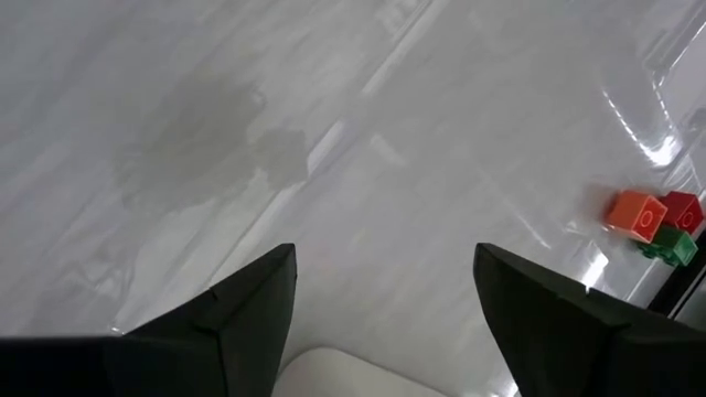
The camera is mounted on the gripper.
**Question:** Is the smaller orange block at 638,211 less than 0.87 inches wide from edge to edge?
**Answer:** No.

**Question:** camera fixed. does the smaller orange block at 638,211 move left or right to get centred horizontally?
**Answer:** left

